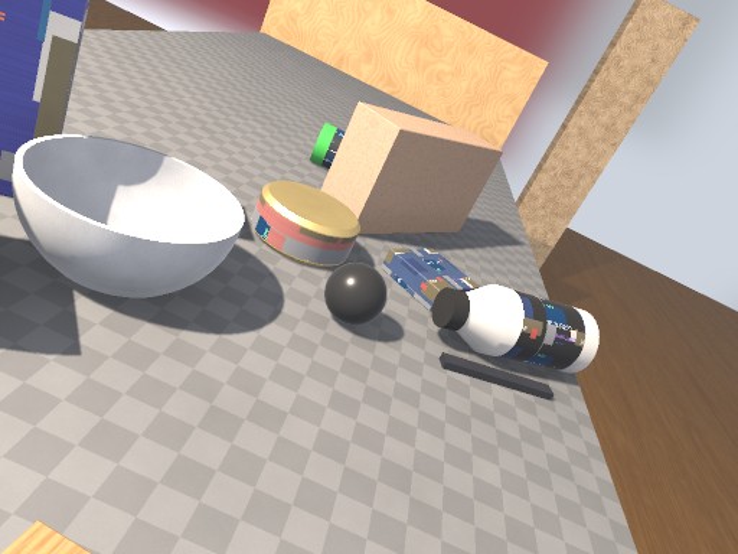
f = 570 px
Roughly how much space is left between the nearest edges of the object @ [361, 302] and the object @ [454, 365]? ~2.1 inches.
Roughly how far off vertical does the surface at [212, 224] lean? ~18 degrees.
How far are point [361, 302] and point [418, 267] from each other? ~4.9 inches.
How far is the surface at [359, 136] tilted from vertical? ~0 degrees.
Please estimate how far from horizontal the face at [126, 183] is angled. ~69 degrees.
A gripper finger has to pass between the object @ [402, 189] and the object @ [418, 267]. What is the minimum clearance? ~2.1 inches.
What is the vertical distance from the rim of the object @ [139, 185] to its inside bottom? ~1.9 inches.
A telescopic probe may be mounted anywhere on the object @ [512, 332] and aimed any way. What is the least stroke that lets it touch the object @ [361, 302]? ~1.9 inches.
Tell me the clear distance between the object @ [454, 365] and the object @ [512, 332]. ~0.5 inches.
